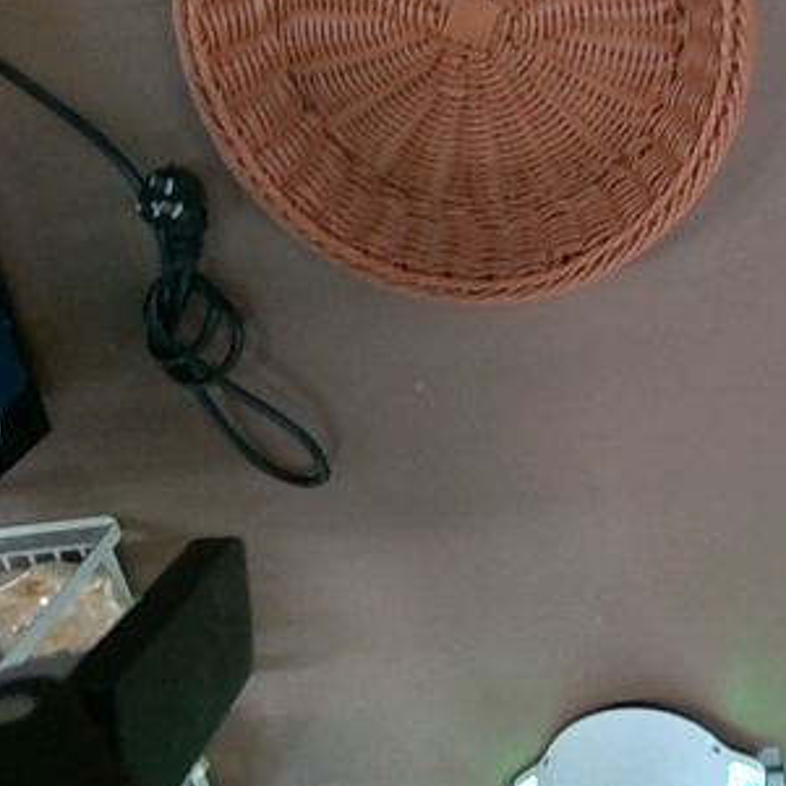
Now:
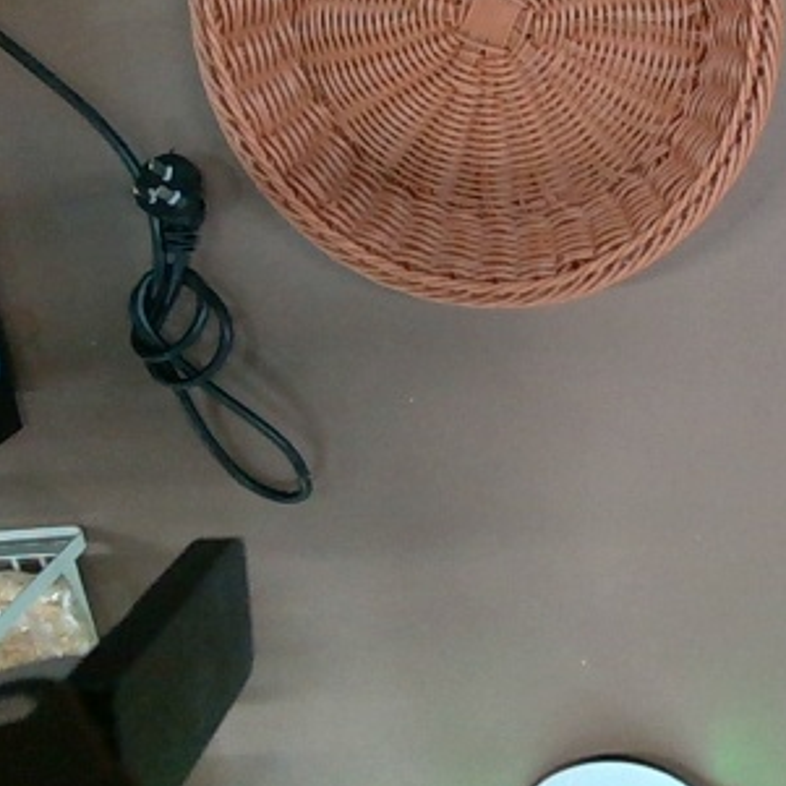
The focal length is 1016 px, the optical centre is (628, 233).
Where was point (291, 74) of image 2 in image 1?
[280, 86]
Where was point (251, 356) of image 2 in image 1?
[264, 353]
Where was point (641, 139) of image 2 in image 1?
[624, 132]
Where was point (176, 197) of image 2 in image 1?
[178, 209]
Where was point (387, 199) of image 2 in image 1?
[382, 202]
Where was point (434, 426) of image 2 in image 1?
[443, 410]
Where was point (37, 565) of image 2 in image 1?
[78, 555]
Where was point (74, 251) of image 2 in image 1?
[86, 262]
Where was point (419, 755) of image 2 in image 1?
[449, 710]
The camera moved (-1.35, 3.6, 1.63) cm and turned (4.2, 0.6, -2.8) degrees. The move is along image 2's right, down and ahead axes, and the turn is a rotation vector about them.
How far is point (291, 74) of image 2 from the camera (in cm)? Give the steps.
Same point in image 1: (280, 86)
Lens distortion: small
Corrected for the turn = (280, 86) rotated by (-4.2, -0.6, 2.8) degrees = (277, 144)
Parallax in y = 144 - 74 = 70 px
Pixels from centre = 144 - 233 = -89 px
Depth = (focal length * move down - pixels from centre * move ahead) / parallax = (1016 * 3.6 - (-89) * 1.63) / 70 = (3657.6 - (-145.07)) / 70 = 3802.67 / 70 = 54.3 cm
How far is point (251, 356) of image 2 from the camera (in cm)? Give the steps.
Same point in image 1: (264, 353)
Lens distortion: small
Corrected for the turn = (264, 353) rotated by (-4.2, -0.6, 2.8) degrees = (241, 411)
Parallax in y = 411 - 356 = 55 px
Pixels from centre = 411 - 233 = 178 px
Depth = (focal length * move down - pixels from centre * move ahead) / parallax = (1016 * 3.6 - 178 * 1.63) / 55 = (3657.6 - 290.14) / 55 = 3367.46 / 55 = 61.2 cm
